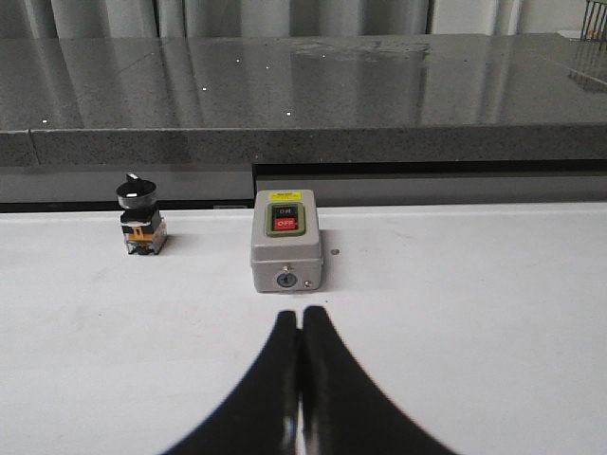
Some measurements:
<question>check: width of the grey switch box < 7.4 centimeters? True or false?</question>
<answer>True</answer>
